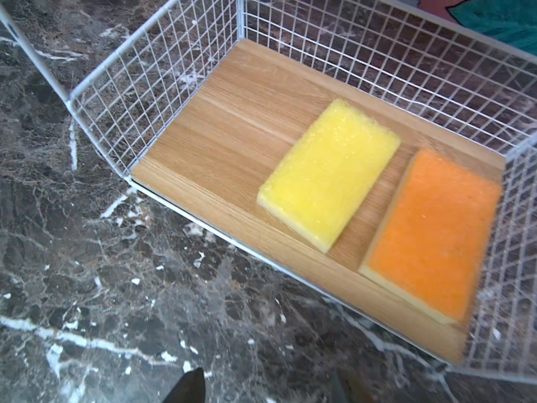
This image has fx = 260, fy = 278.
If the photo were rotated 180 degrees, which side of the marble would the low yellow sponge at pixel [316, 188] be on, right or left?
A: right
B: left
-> B
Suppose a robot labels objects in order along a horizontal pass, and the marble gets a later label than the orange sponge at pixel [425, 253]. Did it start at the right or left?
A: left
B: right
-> B
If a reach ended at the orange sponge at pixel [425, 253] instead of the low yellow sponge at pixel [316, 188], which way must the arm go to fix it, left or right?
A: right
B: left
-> B
